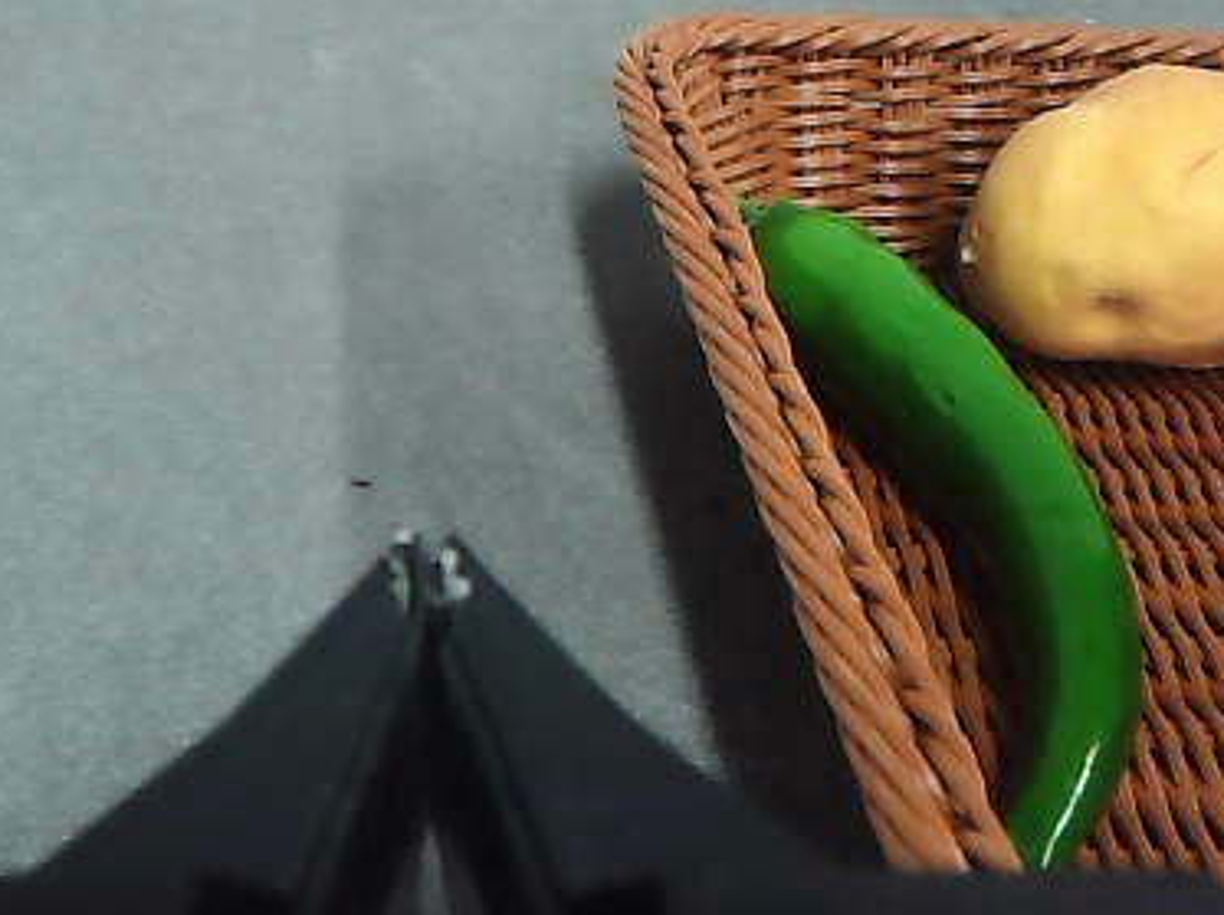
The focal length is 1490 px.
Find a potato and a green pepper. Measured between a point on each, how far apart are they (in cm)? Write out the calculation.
Potato: at (1179, 218), depth: about 29.8 cm
Green pepper: at (904, 365), depth: about 29.1 cm
Difference in the image plane: about 6.4 cm
Depth difference = 29.8 - 29.1 = 0.7 cm
Distance = sqrt(difference in the image plane^2 + depth difference^2) = sqrt(6.4^2 + 0.7^2) = 6.4 cm
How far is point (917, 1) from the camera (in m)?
0.53
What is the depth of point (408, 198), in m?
0.40
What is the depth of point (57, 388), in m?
0.32
